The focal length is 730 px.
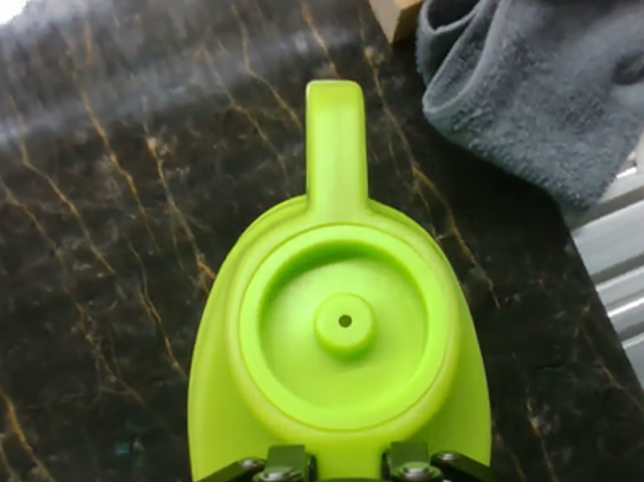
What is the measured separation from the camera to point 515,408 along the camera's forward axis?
450 millimetres

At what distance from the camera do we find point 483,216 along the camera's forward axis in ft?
1.498

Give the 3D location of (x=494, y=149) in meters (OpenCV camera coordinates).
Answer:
(0.097, -0.052, 0.405)

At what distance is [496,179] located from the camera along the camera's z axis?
458mm

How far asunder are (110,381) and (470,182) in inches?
10.00

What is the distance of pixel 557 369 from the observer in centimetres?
45.1

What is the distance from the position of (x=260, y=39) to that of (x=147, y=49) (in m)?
0.070

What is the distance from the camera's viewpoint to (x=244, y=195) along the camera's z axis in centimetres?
45.6

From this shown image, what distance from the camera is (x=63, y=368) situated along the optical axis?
0.452m

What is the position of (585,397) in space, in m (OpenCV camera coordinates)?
(0.165, 0.098, 0.451)

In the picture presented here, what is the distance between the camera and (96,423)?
0.450 m

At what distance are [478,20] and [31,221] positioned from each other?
290mm

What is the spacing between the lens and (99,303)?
0.454 meters

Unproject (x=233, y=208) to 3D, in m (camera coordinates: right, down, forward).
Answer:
(-0.055, -0.020, 0.456)

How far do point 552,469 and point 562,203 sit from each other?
0.166 m

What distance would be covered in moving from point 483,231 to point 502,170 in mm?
41

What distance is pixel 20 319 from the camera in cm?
45.4

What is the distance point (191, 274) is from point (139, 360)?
61mm
